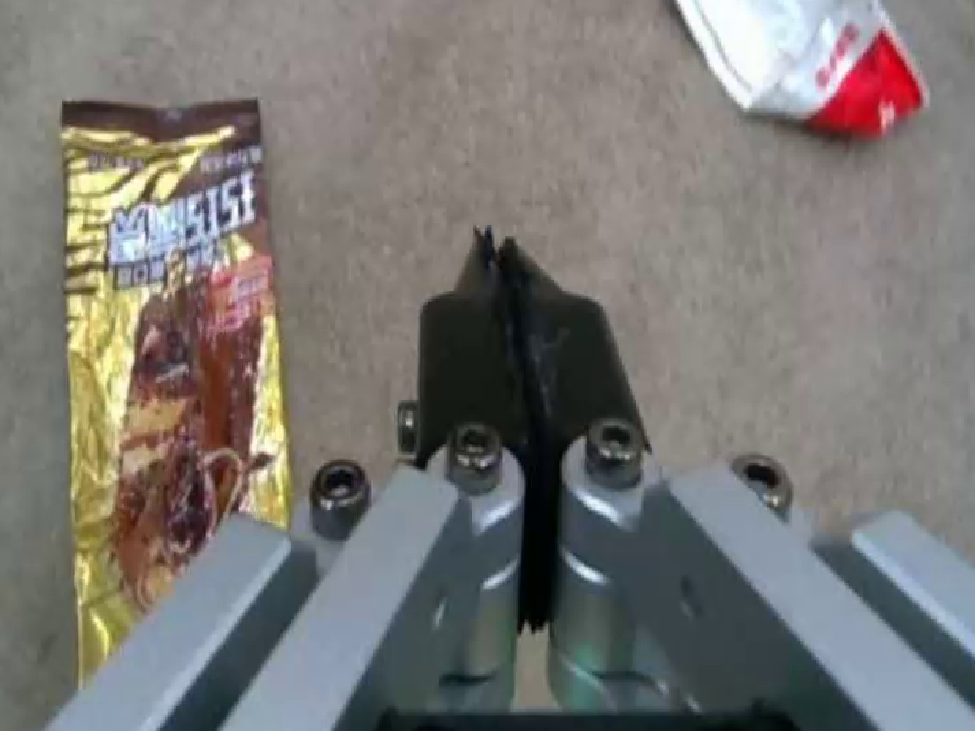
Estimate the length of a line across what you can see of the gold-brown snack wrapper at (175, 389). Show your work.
Actual size ≈ 7.0 cm
Edge pixels: (70, 393), (280, 387)
Apparent size = √((280 − 70)² + (393 − 387)²) = 210 px
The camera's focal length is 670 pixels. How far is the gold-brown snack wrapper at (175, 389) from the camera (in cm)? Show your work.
Distance from the camera = focal length × actual size ÷ apparent size = 670 × 7.0 ÷ 210 = 22.3 cm
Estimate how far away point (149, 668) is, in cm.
6.4
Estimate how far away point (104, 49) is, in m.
0.282
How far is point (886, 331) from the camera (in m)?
0.324
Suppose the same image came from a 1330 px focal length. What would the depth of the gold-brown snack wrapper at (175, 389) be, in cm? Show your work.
Distance from the camera = focal length × actual size ÷ apparent size = 1330 × 7.0 ÷ 210 = 44.3 cm
